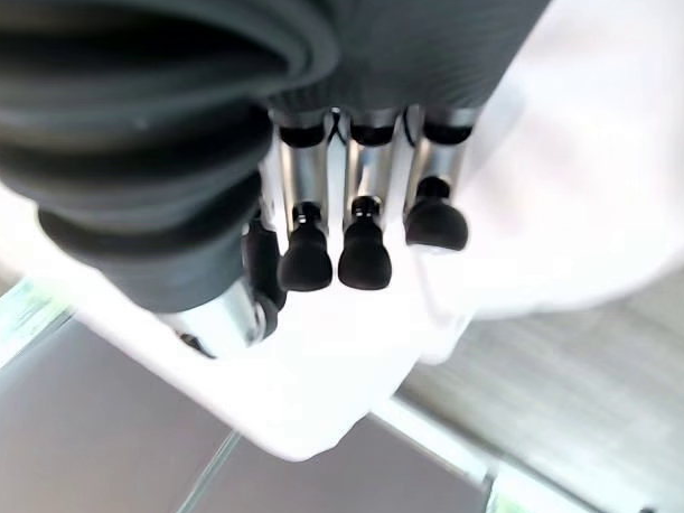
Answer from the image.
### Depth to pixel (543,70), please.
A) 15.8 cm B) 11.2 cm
A) 15.8 cm

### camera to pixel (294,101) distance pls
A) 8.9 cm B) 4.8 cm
A) 8.9 cm

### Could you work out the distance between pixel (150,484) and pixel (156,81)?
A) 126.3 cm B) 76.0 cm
A) 126.3 cm

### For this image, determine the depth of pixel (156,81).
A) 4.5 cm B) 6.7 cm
A) 4.5 cm

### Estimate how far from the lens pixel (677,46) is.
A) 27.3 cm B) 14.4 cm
B) 14.4 cm

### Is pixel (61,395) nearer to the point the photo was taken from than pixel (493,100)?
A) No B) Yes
A) No

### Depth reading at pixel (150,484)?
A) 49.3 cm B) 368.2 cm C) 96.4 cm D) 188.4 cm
C) 96.4 cm

